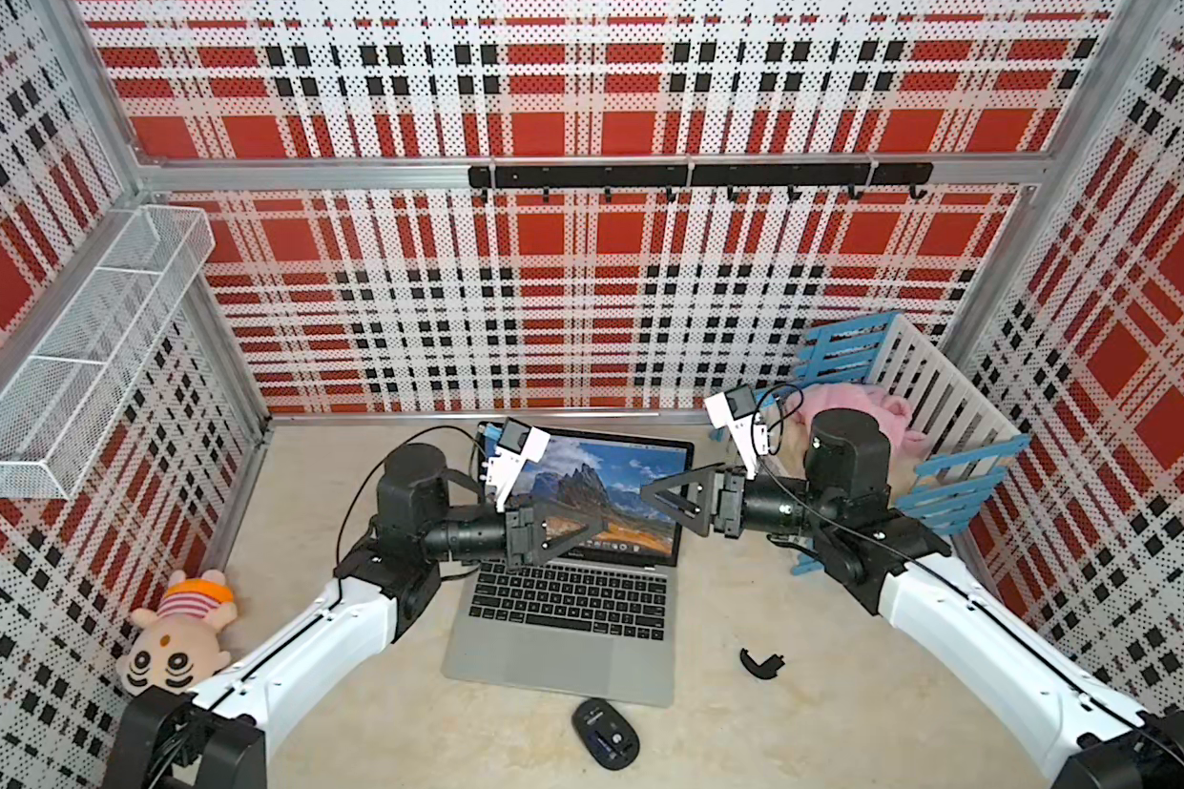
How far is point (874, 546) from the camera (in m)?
0.588
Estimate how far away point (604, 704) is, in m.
0.890
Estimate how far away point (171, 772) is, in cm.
48.1
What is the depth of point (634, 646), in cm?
96.1
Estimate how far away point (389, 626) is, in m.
0.599
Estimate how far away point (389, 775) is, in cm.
85.4
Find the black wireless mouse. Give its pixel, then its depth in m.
(608, 734), 0.852 m
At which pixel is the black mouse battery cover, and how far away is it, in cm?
(767, 669), 93.7 cm
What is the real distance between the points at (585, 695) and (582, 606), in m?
0.130
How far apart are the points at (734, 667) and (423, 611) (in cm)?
48.4
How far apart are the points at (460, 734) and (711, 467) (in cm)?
48.4
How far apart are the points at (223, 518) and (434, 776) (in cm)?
59.3
